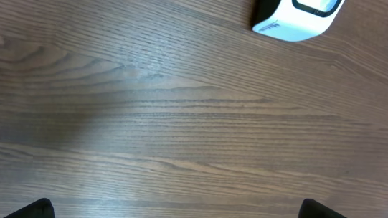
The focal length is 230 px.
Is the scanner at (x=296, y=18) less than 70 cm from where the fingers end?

yes

